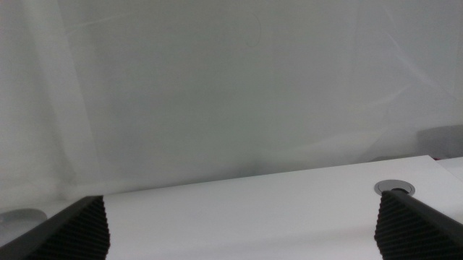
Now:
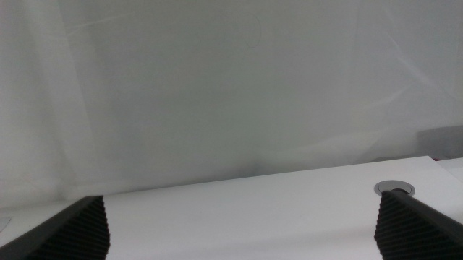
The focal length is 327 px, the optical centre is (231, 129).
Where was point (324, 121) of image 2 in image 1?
[324, 121]
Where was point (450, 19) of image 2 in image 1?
[450, 19]
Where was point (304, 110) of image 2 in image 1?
[304, 109]
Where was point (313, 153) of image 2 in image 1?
[313, 152]
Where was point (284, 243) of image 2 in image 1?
[284, 242]
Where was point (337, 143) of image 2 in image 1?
[337, 142]
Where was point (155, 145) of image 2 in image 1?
[155, 145]
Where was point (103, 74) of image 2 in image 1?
[103, 74]
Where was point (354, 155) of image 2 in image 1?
[354, 155]
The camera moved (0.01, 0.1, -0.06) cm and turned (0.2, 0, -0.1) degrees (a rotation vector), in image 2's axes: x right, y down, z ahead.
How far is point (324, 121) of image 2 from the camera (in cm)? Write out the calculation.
In image 1: (324, 121)
Lens distortion: small
Corrected for the turn = (324, 121) rotated by (-0.2, 0, 0.1) degrees = (324, 122)
Disparity in y = 122 - 121 = 1 px, too small to triangulate
Depth by eye ≈ 60.8 cm
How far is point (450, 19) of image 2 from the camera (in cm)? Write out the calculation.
In image 1: (450, 19)
Lens distortion: small
Corrected for the turn = (450, 19) rotated by (-0.2, 0, 0.1) degrees = (450, 21)
Disparity in y = 21 - 19 = 2 px, too small to triangulate
Depth by eye ≈ 56.6 cm
